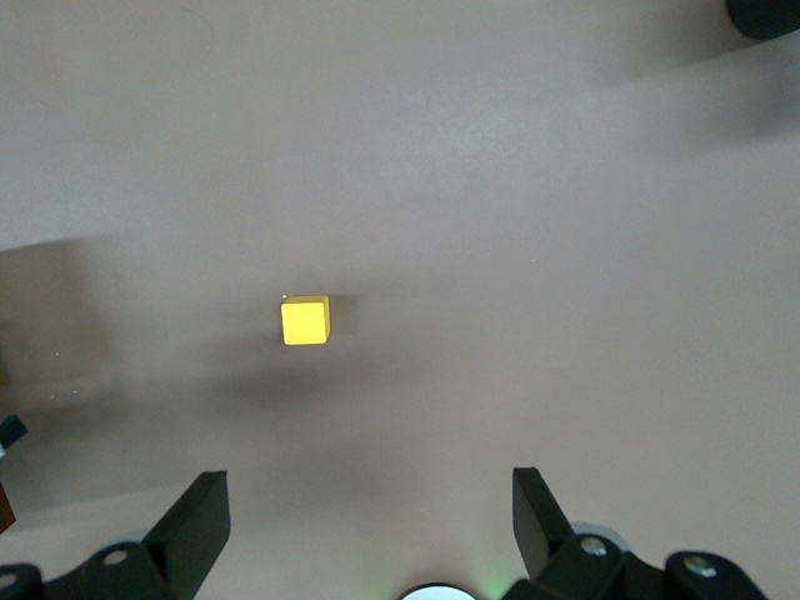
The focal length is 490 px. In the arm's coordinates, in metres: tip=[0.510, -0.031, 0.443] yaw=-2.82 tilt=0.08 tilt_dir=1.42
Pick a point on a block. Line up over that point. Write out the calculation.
Block: pixel (305, 321)
Spot straight below the gripper: (404, 282)
Gap right in the image ≈ -0.112 m
Gap up in the image ≈ -0.036 m
Image right, in the arm's axes = (cos(yaw), sin(yaw)) = (cos(-2.82), sin(-2.82)) = (-0.949, -0.316)
Image up, in the arm's axes = (-sin(yaw), cos(yaw)) = (0.316, -0.949)
Move = gap right × image right + gap up × image up = -0.112 × (-0.949, -0.316) + (-0.036) × (0.316, -0.949) = (0.095, 0.070) m
New position = tip + move = (0.510, -0.031) + (0.095, 0.070) = (0.605, 0.039) m
Length of the move = √(0.095² + 0.070²) = 0.118 m
Lined up to begin with (within 0.02 m)? 0.118 ≥ 0.02, so no
